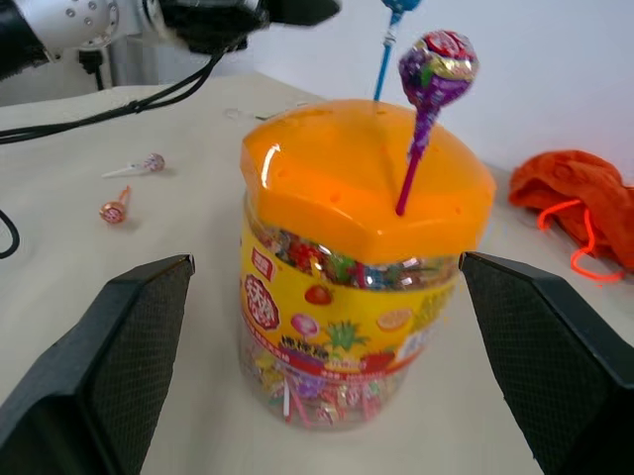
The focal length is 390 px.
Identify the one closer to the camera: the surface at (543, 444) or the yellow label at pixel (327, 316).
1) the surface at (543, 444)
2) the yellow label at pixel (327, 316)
1
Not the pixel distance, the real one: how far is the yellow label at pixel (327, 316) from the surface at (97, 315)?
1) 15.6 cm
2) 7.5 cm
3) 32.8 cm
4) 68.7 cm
1
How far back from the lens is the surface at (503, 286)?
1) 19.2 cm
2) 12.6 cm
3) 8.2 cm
3
